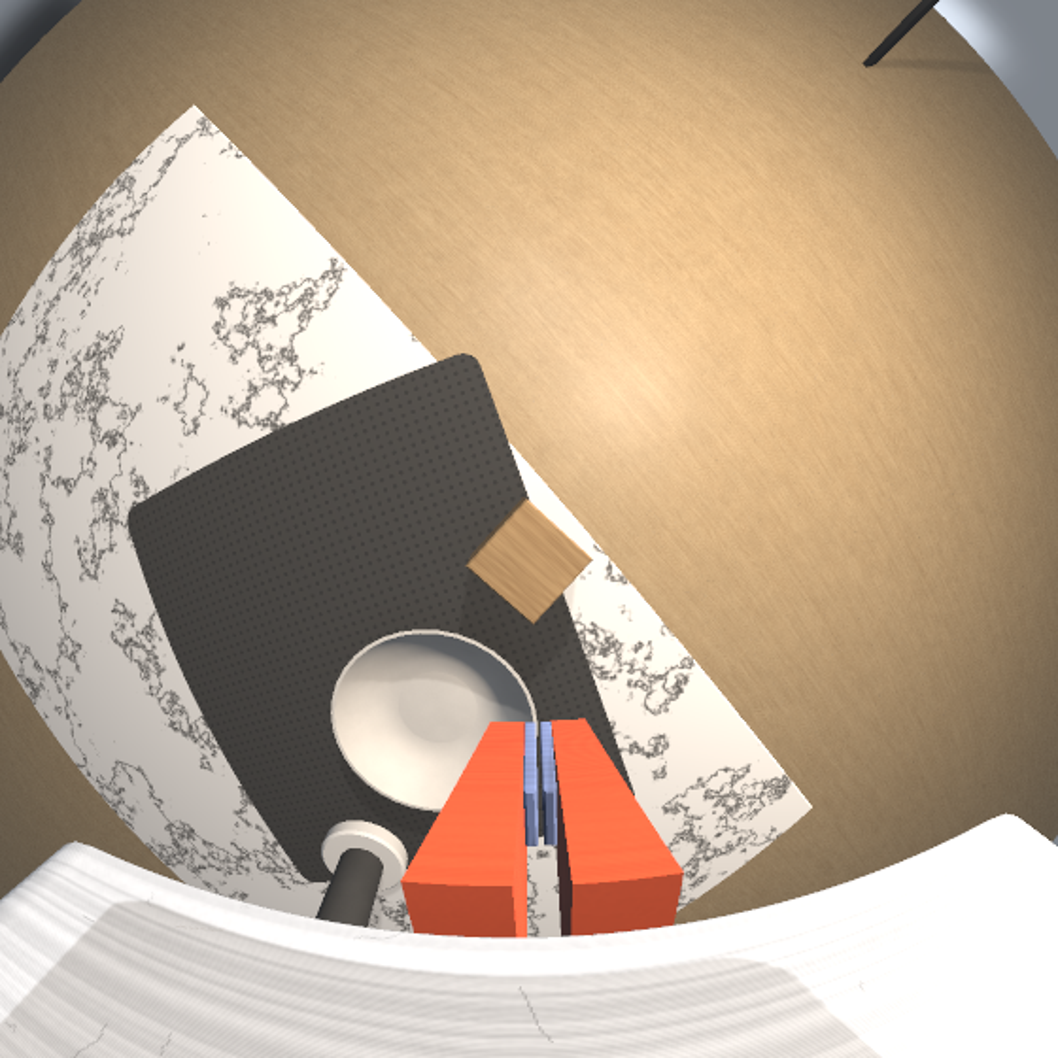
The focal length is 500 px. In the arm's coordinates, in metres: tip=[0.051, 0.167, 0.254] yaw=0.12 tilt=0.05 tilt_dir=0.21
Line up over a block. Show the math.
Block: pixel (528, 560)
Going straight down, the gripper lands at: (513, 564)
Gap right in the image ≈ 0.010 m
Gap up in the image ≈ 0.003 m
Image right, in the arm's axes = (cos(yaw), sin(yaw)) = (cos(0.12), sin(0.12)) = (0.993, 0.120)
Image up, in the arm's axes = (-sin(yaw), cos(yaw)) = (-0.120, 0.993)
Move = gap right × image right + gap up × image up = 0.010 × (0.993, 0.120) + 0.003 × (-0.120, 0.993) = (0.010, 0.004) m
Target = tip + move = (0.051, 0.167) + (0.010, 0.004) = (0.061, 0.171) m
Distance to move = √(0.010² + 0.004²) = 0.011 m
Lined up to begin with (within 0.02 m)? 0.011 < 0.02, so yes
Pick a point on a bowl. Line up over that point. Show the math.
Bowl: pixel (422, 711)
Going straight down, the gripper lands at: (513, 564)
Gap right in the image ≈ -0.085 m
Gap up in the image ≈ -0.139 m
Image right, in the arm's axes = (cos(yaw), sin(yaw)) = (cos(0.12), sin(0.12)) = (0.993, 0.120)
Image up, in the arm's axes = (-sin(yaw), cos(yaw)) = (-0.120, 0.993)
Move = gap right × image right + gap up × image up = -0.085 × (0.993, 0.120) + (-0.139) × (-0.120, 0.993) = (-0.068, -0.148) m
Target = tip + move = (0.051, 0.167) + (-0.068, -0.148) = (-0.017, 0.019) m
Distance to move = √((-0.068)² + (-0.148)²) = 0.163 m
Lined up to begin with (within 0.02 m)? 0.163 ≥ 0.02, so no
